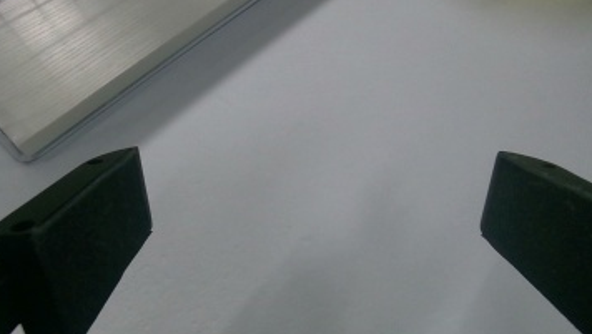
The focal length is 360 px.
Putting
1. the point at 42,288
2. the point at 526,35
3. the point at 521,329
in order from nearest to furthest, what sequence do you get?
the point at 42,288 → the point at 521,329 → the point at 526,35

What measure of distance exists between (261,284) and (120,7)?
21.7cm

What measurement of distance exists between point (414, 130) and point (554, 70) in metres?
0.092

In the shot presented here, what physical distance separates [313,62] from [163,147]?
101mm

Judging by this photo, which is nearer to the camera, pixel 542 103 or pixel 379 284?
pixel 379 284

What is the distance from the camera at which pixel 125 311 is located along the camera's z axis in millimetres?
145

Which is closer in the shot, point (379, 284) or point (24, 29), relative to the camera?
point (379, 284)

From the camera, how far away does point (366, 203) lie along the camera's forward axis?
164 millimetres

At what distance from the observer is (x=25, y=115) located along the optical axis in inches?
7.67

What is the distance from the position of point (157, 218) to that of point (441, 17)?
21.2 centimetres

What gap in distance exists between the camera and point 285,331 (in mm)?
136

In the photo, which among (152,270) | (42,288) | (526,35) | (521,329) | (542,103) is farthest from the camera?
(526,35)

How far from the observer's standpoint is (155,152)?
19.1cm

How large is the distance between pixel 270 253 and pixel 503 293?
93 millimetres

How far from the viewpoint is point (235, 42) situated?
23.8 centimetres

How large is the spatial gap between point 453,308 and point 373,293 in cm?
3.0

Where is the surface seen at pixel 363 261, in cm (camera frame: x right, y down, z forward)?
(2.8, 3.9, 14.9)

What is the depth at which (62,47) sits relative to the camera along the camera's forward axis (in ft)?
0.746

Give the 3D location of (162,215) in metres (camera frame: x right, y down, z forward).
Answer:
(-0.063, 0.023, 0.169)

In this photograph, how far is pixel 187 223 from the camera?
0.166m

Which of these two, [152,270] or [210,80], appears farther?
[210,80]

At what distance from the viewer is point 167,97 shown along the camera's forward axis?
0.702 ft

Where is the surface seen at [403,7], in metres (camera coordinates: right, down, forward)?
(0.072, -0.108, 0.246)
